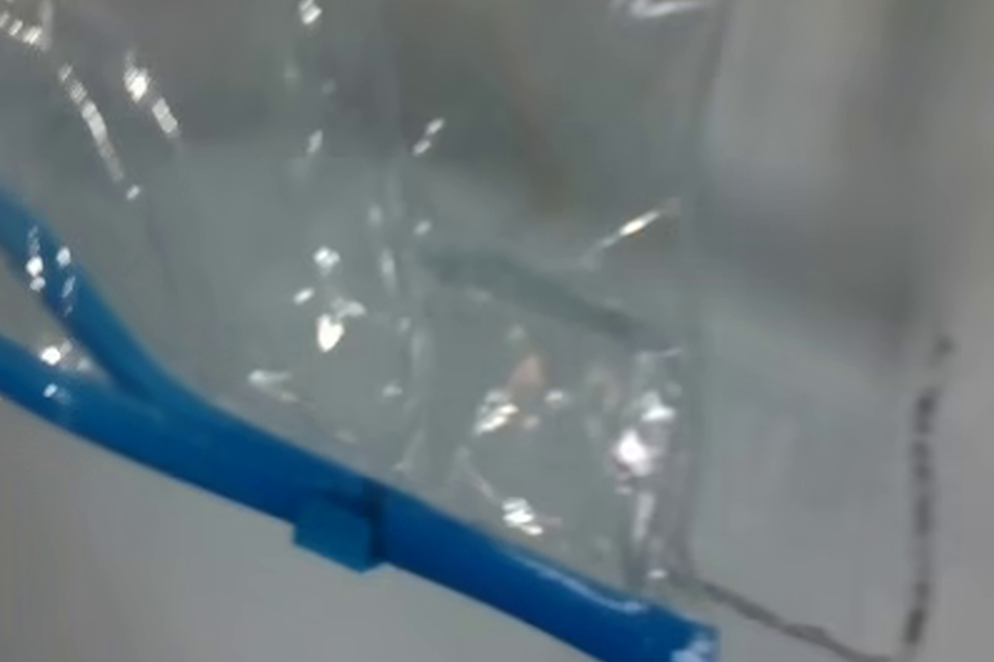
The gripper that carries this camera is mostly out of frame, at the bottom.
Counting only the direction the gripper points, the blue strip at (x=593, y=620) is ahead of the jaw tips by 6.3 cm.
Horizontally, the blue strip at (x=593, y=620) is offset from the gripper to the right.
